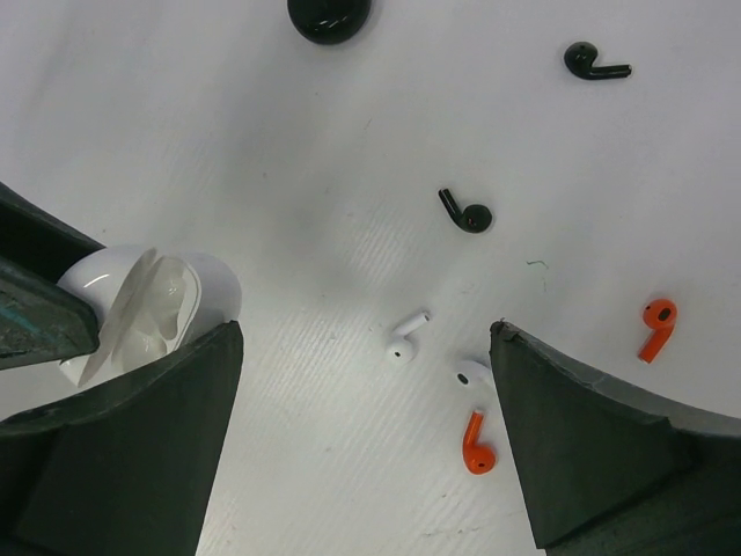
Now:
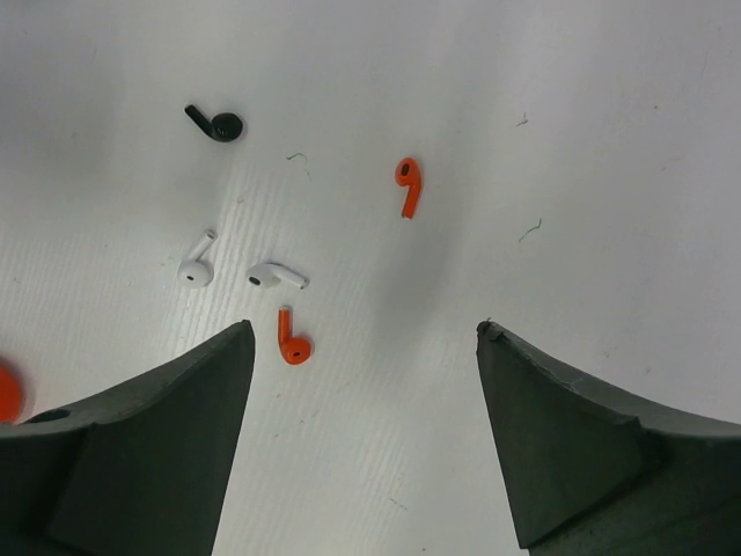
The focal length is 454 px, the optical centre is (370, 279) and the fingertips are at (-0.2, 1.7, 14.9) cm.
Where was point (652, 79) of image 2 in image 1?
out of view
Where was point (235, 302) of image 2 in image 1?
[433, 391]
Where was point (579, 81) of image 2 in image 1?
out of view
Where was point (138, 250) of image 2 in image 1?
[352, 309]
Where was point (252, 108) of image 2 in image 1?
[504, 205]
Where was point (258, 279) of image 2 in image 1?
[467, 378]
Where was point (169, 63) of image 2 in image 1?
[436, 144]
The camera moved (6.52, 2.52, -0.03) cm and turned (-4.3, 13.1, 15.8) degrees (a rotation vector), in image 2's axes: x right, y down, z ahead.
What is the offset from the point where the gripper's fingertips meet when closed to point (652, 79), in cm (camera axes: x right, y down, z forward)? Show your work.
In image 1: out of view, so can't triangulate
Depth ≈ 24.0 cm
Right of the camera ≈ 15.1 cm
Down from the camera ≈ -10.7 cm
From the fingertips = (right, down, depth) - fingertips = (15.1, -10.7, 24.0) - (-0.2, 1.7, 14.9) = (15.3, -12.4, 9.1) cm
Between the fingers? no
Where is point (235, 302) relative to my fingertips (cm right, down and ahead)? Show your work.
In image 1: (433, 391)
Lens distortion: small
Corrected for the turn = (433, 391) rotated by (4.3, -13.1, -15.8) degrees = (353, 348)
Shift in x = 353 - 235 = 118 px
Pixels from centre = 353 - 370 = -17 px
Depth = (focal length * move right - pixels from centre * move ahead) / shift = (454 * 6.52 - (-17) * (-0.03)) / 118 = (2960.08 - 0.51) / 118 = 2959.57 / 118 = 25.1 cm
Right of the camera = (x - centre x) * depth / focal length = (235 - 370) * 25.1 / 454 = -7.5 cm
Down from the camera = (y - centre y) * depth / focal length = (302 - 279) * 25.1 / 454 = 1.3 cm
From the fingertips = (right, down, depth) - fingertips = (-7.5, 1.3, 25.1) - (-0.2, 1.7, 14.9) = (-7.3, -0.4, 10.2) cm
Between the fingers? no
